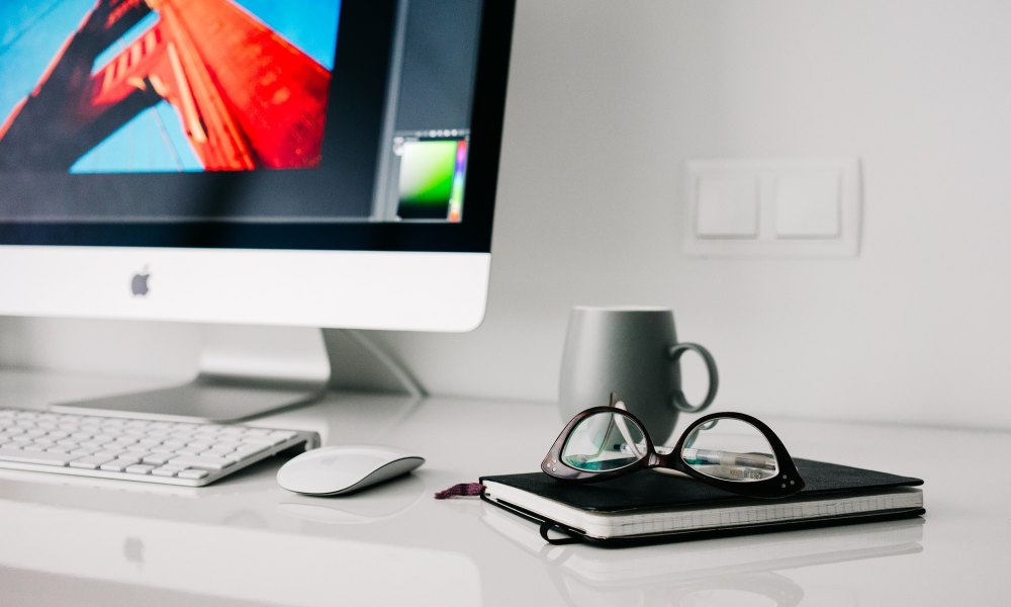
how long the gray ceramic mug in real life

108 millimetres

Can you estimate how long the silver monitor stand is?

234 millimetres

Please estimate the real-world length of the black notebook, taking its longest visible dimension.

218 millimetres

